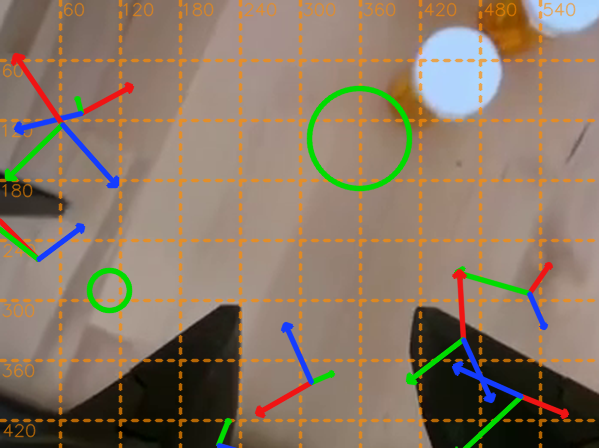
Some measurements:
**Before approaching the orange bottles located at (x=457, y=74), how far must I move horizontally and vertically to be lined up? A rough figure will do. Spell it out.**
right seventy-eight millimetres; up forty-one millimetres

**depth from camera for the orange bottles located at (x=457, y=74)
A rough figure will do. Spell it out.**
two hundred seventy-two millimetres

